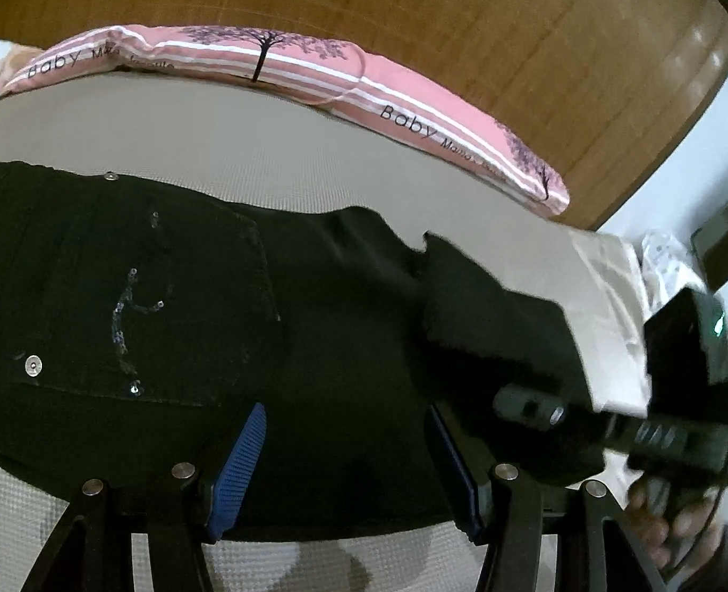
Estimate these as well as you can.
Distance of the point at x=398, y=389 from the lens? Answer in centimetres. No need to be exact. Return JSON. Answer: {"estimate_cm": 19}
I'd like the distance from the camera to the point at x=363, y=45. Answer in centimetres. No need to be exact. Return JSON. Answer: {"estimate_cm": 49}
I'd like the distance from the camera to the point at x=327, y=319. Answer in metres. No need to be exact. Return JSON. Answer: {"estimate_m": 0.19}
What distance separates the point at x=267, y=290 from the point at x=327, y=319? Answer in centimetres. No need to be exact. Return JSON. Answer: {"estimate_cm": 4}
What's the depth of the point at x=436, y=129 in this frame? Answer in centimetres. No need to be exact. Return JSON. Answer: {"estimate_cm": 46}
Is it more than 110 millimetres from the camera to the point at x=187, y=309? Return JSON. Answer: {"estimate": true}
